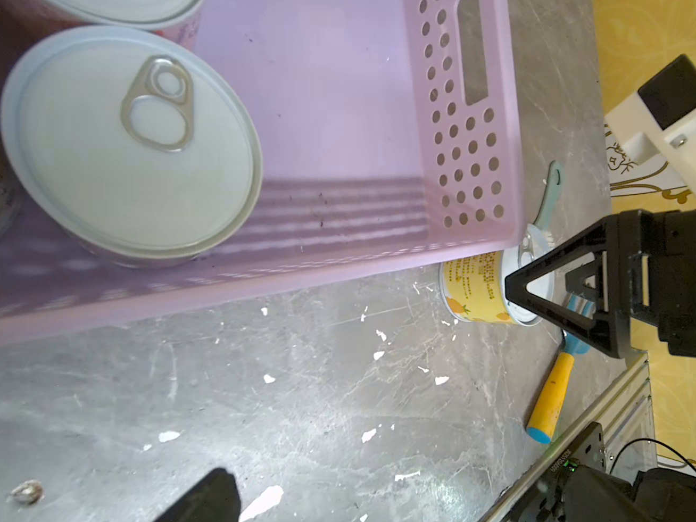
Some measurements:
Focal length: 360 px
fingertips nearer the yellow handle or the yellow can seen at (474, 276) - the yellow can
TCP aim correction toward the pink can seen at (49, 6) - left by 0.112 metres, up by 0.112 metres
axial distance tip to the pink can seen at (49, 6) - 0.078 metres
